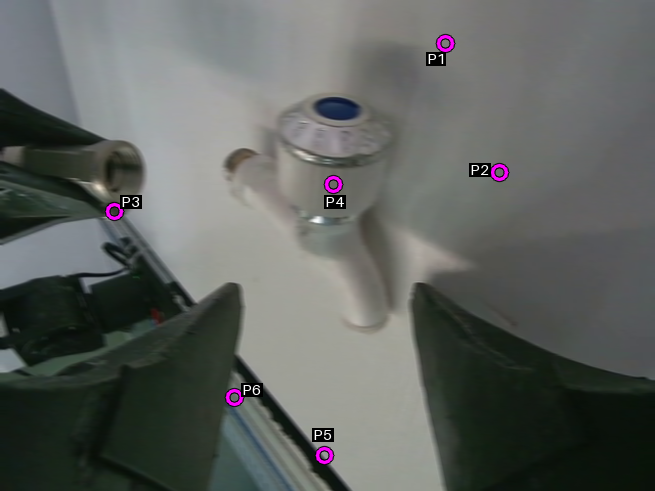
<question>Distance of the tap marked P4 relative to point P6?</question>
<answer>315 millimetres</answer>
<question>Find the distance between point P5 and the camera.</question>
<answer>265 millimetres</answer>
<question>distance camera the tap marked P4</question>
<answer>128 millimetres</answer>
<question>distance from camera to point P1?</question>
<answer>118 millimetres</answer>
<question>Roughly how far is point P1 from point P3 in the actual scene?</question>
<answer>148 millimetres</answer>
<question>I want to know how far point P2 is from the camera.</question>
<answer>117 millimetres</answer>
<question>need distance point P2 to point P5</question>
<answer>226 millimetres</answer>
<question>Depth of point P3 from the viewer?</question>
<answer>174 millimetres</answer>
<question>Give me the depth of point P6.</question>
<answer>381 millimetres</answer>
